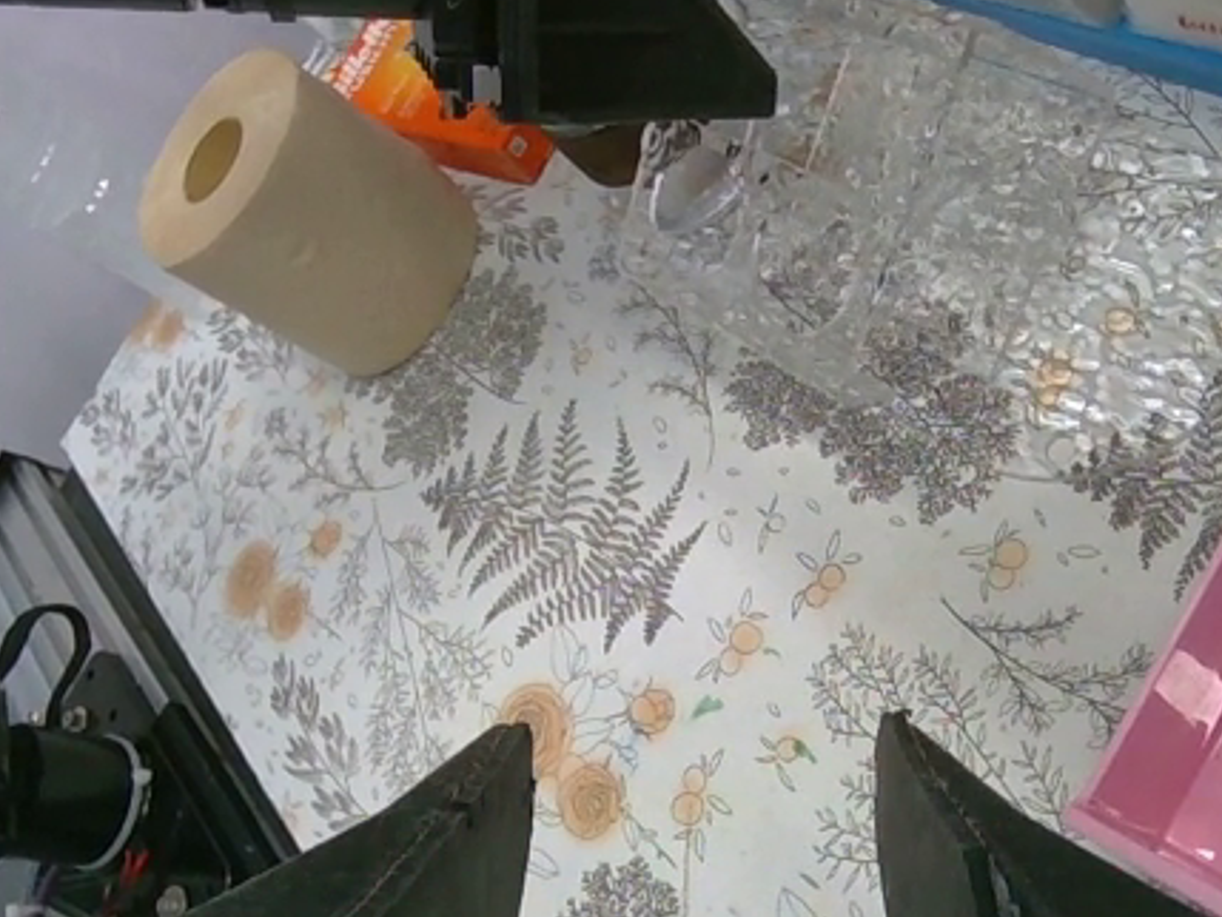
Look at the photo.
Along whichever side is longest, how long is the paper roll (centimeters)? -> Estimated 14.1 cm.
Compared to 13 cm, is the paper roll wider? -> no
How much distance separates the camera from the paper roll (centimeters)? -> It's roughly 45.1 cm from the lens.
